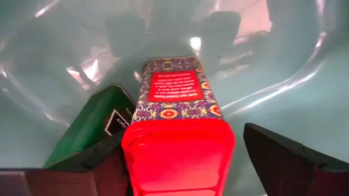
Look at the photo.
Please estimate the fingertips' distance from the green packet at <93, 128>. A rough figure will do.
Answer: Close to 6 centimetres.
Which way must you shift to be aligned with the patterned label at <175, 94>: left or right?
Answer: Easy: left.
